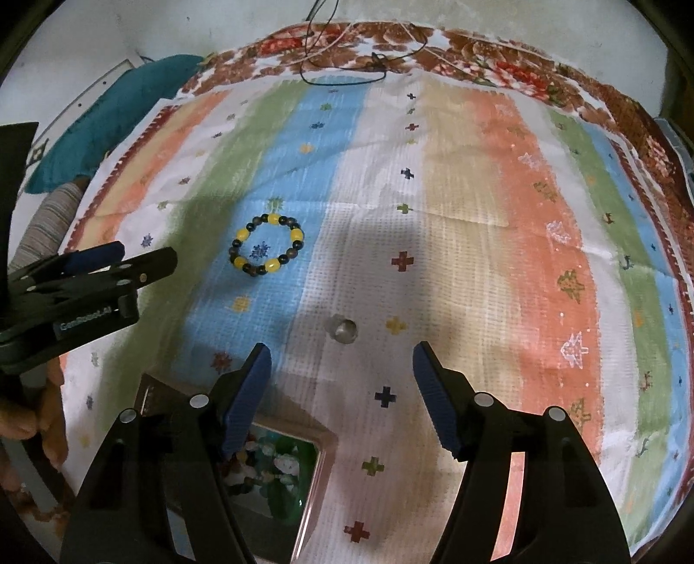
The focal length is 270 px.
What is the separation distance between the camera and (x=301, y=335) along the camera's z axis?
8.48 inches

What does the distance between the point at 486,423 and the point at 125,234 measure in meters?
0.454

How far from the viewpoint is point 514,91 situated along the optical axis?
15.32 inches

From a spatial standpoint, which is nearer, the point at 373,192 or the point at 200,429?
the point at 200,429

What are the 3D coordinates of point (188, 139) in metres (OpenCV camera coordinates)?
(-0.308, -0.281, 0.397)

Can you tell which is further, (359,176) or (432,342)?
(359,176)

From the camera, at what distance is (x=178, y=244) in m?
0.277

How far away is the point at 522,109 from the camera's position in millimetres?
358

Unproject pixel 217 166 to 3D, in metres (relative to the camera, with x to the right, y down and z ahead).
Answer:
(-0.191, -0.173, 0.336)

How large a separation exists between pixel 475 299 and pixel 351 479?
0.177m

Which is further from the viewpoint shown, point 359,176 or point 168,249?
point 359,176

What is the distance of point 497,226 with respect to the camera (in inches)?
9.47

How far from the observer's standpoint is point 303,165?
1.020 ft

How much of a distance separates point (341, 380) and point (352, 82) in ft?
1.707

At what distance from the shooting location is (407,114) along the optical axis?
0.345 m

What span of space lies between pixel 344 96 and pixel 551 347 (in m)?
0.479

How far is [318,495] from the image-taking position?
14.5 cm
